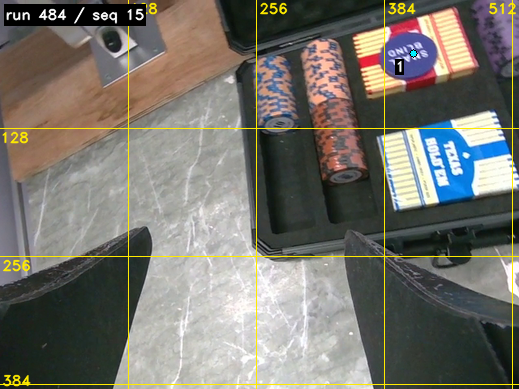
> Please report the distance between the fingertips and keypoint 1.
Around 25.1 centimeters to keypoint 1.
